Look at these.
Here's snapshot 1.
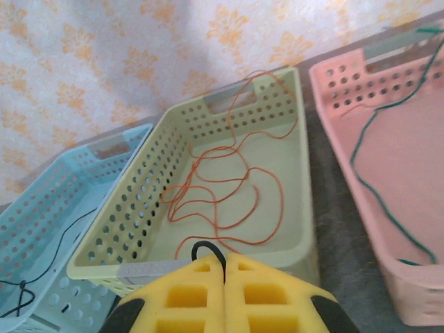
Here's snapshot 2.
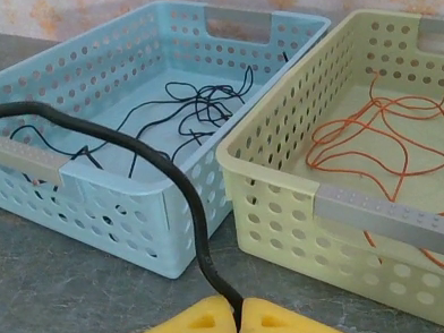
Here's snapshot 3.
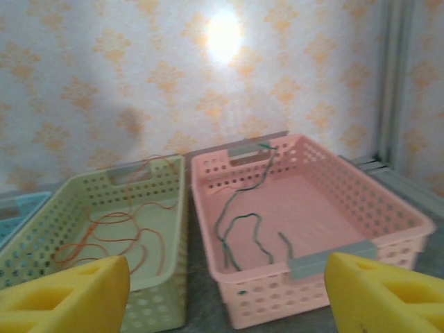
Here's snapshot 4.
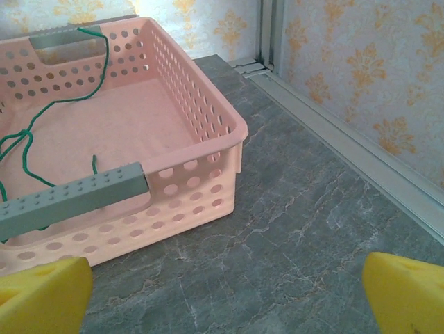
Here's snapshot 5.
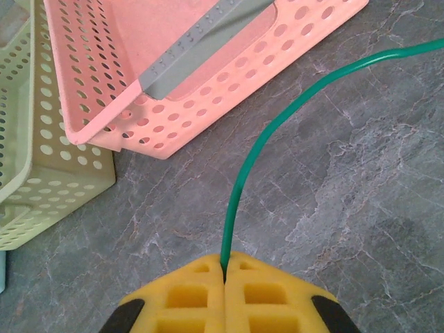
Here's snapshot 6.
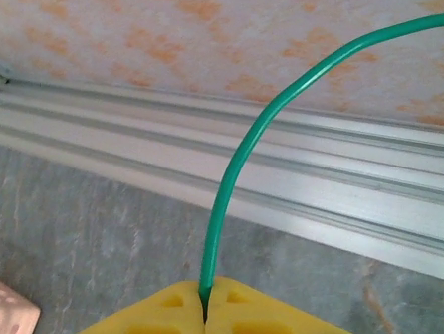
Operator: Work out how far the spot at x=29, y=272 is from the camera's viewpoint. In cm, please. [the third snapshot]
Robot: About 34.2 centimetres from the camera.
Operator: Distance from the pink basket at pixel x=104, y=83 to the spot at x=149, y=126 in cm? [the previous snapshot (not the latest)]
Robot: approx 8.3 centimetres
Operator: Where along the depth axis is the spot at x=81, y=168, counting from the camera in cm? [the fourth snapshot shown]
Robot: Maybe 26.0 centimetres.
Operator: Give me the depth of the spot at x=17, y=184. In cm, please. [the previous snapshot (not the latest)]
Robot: About 19.3 centimetres from the camera.
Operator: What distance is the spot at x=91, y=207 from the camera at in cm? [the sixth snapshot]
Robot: About 33.1 centimetres from the camera.
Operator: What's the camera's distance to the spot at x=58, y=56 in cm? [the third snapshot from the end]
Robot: Roughly 33.4 centimetres from the viewpoint.
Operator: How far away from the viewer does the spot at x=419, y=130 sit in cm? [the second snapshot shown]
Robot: Somewhere near 39.3 centimetres.
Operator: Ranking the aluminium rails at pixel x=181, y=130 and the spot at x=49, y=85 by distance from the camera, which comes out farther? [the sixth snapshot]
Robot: That would be the spot at x=49, y=85.
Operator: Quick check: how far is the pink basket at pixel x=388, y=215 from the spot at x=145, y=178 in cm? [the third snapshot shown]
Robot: That's roughly 38.9 centimetres.
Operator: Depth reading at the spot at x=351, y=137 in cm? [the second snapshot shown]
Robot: Roughly 37.0 centimetres from the viewpoint.
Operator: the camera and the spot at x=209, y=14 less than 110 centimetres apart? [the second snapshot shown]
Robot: Yes
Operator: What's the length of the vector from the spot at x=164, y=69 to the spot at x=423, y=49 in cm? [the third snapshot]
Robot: About 44.0 centimetres, straight-line.
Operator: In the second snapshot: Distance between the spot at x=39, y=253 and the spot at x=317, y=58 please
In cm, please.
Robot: Looks like 25.9 centimetres.
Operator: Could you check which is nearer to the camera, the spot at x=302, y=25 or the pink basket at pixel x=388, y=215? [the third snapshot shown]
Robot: The pink basket at pixel x=388, y=215 is in front.
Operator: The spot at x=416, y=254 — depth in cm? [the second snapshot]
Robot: Somewhere near 22.6 centimetres.
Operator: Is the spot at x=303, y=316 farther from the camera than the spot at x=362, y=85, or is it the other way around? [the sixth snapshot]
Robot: That would be the spot at x=362, y=85.
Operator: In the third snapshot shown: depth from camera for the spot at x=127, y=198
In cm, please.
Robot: Depth: 51.0 centimetres.
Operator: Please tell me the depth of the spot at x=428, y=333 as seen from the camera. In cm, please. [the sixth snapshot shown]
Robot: Around 21.2 centimetres.
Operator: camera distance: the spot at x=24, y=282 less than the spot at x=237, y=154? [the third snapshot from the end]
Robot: Yes
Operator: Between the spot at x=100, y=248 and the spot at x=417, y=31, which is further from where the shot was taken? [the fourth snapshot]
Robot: The spot at x=417, y=31, by depth.
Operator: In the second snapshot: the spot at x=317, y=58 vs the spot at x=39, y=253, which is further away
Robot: The spot at x=317, y=58 is the farther one.
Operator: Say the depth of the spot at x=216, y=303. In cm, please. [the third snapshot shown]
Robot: The spot at x=216, y=303 sits about 30.2 centimetres away.
